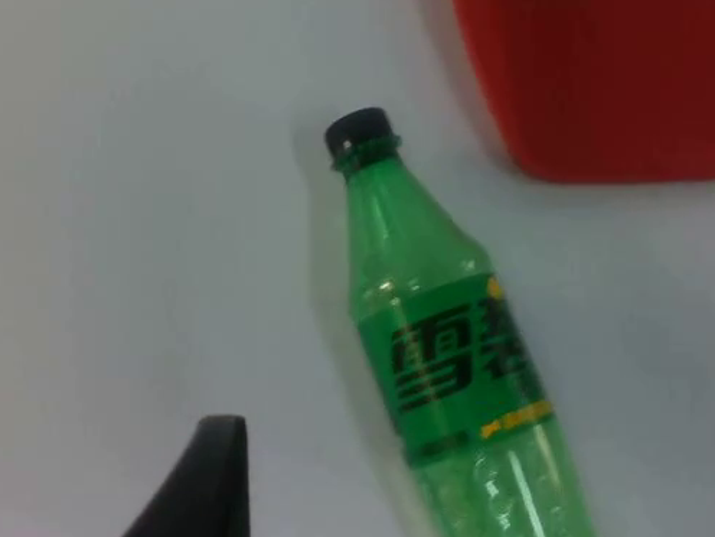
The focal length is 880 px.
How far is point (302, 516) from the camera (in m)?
0.359
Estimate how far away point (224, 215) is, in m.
0.397
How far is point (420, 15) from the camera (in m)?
0.448
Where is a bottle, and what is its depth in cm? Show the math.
Location: (472, 410)
Opposite edges: (377, 377), (514, 324)
Apparent size = √((514 − 377)² + (377 − 324)²) = 147 px
Actual size ≈ 5.7 cm
Distance = focal length × actual size ÷ apparent size = 880 × 5.7 ÷ 147 = 34.1 cm
